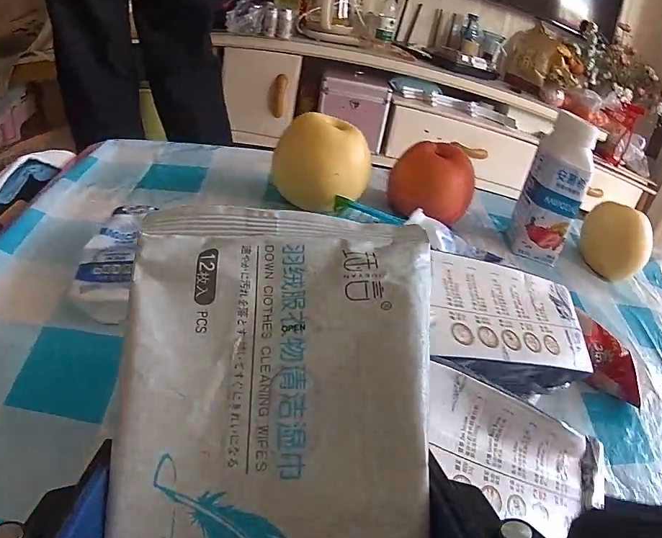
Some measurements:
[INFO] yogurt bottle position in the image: (553, 191)
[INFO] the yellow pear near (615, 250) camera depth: 383 millimeters
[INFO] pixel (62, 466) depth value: 159 millimeters
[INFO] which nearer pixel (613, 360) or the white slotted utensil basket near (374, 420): not in the image
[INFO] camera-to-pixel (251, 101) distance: 1347 millimeters
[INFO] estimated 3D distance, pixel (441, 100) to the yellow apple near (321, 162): 1236 millimeters
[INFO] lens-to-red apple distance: 362 millimeters
